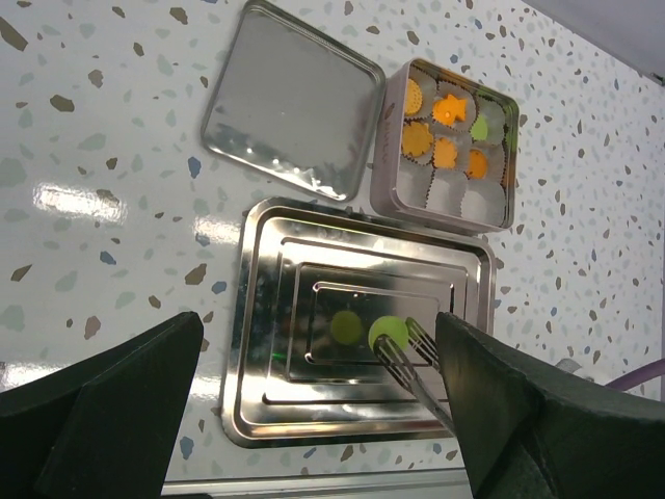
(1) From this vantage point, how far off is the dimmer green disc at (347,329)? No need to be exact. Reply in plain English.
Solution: The dimmer green disc at (347,329) appears at a camera distance of 18 inches.
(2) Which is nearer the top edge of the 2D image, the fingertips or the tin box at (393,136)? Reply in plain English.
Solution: The tin box at (393,136) is nearer the top of the 2D image than the fingertips.
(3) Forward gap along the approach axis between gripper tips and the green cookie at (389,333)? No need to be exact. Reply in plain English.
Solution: Looking down the gripper's axis, the fingertips are behind the green cookie at (389,333) by 7 inches.
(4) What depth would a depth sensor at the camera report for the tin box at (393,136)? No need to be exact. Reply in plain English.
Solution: Relative to the camera, the tin box at (393,136) sits at a depth of 18 inches.
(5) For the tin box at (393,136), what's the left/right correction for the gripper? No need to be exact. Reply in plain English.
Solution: The side-to-side move that centers the gripper on the tin box at (393,136) is 3 inches to the right.
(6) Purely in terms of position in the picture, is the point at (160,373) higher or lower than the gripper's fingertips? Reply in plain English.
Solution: The point at (160,373) is lower in the picture.
